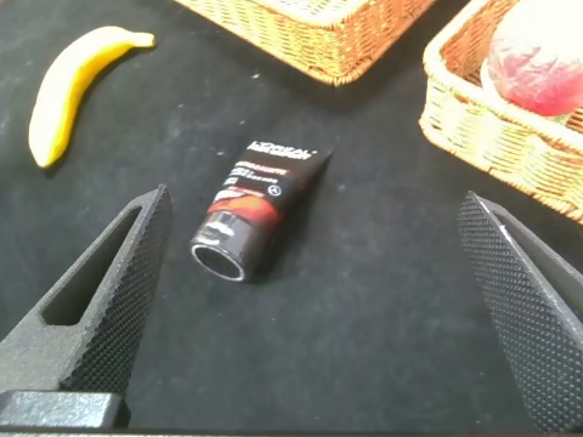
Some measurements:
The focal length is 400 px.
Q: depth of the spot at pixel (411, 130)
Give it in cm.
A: 31.5 centimetres from the camera.
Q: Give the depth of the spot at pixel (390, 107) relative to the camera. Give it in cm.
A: The camera is 33.0 centimetres from the spot at pixel (390, 107).
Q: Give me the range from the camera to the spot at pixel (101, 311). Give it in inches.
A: 3.2 inches or so.
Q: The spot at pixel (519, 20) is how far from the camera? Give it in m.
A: Roughly 0.211 metres from the viewpoint.
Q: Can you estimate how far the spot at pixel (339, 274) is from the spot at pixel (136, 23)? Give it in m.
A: Around 0.408 metres.
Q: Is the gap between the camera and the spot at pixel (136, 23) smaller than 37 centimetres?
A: No
